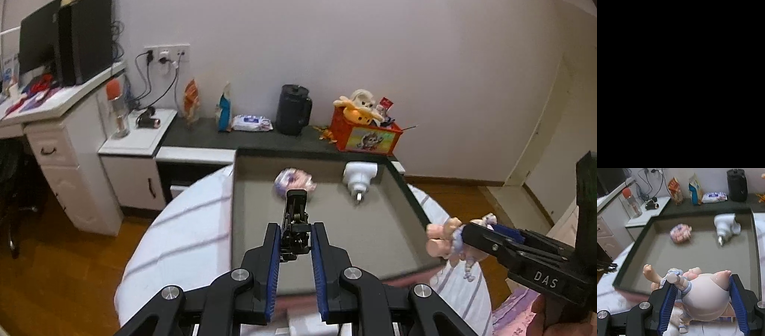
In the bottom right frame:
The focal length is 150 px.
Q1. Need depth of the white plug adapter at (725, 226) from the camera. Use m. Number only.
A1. 0.329

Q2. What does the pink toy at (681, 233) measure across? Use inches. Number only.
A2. 2.3

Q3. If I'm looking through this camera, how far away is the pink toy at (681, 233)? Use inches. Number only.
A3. 14.4

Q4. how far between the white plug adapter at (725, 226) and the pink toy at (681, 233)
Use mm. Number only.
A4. 114

